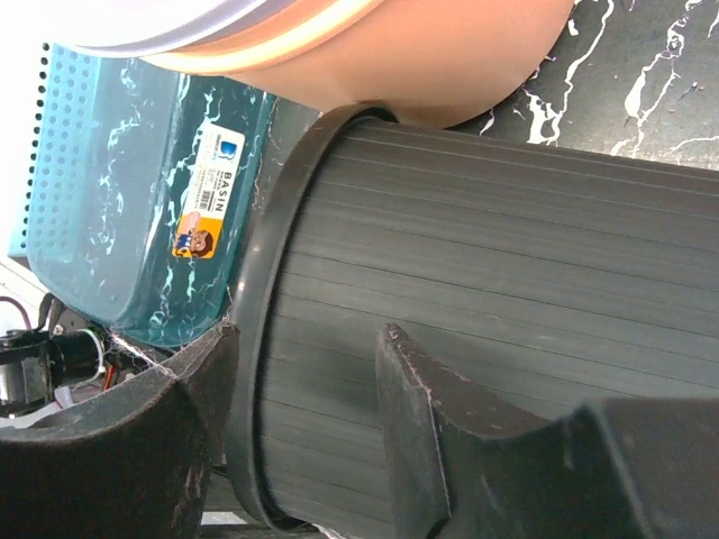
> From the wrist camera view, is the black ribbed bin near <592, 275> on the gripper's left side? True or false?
False
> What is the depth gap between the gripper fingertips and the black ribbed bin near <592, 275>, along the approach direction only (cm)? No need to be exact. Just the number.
2
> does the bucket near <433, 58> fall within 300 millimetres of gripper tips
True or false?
True
